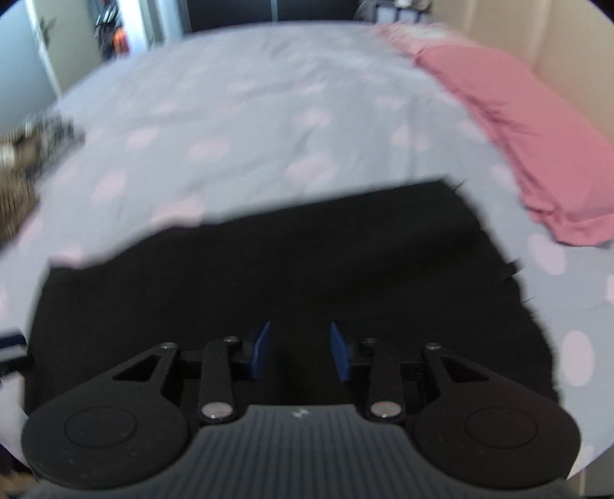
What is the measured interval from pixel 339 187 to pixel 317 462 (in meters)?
0.348

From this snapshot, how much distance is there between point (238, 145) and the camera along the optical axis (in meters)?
0.424

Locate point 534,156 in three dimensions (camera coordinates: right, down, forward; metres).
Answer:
(0.413, -0.184, 0.362)

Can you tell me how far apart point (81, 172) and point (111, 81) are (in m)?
0.719

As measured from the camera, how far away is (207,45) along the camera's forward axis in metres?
0.900

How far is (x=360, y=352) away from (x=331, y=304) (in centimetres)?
9.7

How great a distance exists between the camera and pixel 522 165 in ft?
1.232

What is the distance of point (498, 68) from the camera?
50.6 centimetres

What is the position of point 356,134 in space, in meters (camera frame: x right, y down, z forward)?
(0.088, -0.205, 0.435)

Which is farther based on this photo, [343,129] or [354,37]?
[354,37]

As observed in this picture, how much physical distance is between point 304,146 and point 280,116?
112 millimetres

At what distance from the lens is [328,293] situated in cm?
20.5

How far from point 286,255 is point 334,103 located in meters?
0.421

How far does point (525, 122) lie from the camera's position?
39.2 cm

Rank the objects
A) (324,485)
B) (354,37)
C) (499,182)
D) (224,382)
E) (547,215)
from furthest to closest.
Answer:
(354,37)
(499,182)
(547,215)
(224,382)
(324,485)

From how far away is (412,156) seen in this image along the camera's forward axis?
402mm

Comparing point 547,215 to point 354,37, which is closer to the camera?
point 547,215

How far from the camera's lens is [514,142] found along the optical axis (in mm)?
399

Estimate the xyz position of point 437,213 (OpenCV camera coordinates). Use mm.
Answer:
(117, -40, 229)

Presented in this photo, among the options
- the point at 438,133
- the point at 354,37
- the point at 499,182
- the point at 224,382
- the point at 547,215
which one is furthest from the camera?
the point at 354,37

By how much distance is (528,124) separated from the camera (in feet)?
1.267

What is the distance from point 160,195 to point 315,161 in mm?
227

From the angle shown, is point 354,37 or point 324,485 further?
point 354,37
